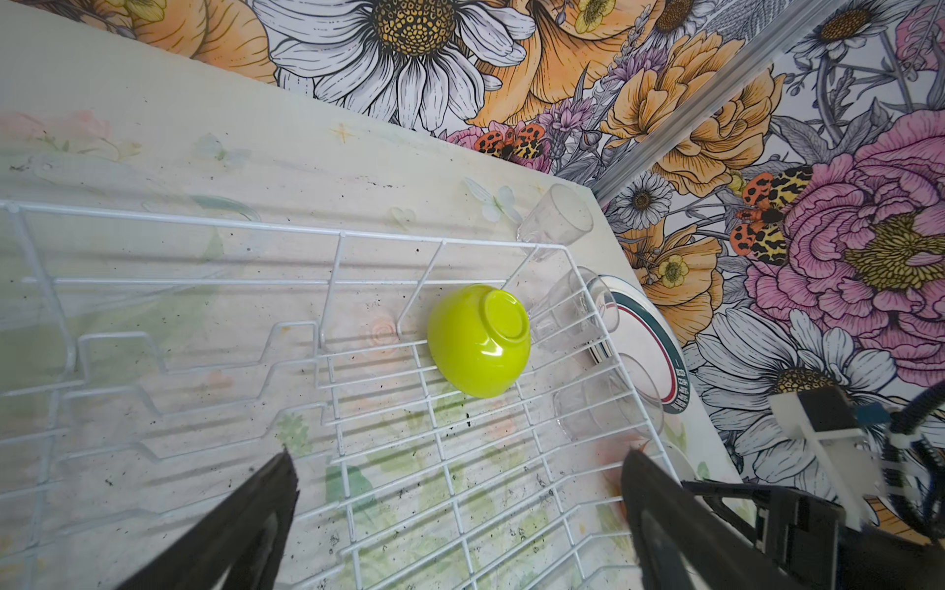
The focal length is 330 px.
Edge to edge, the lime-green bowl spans 9.8 centimeters.
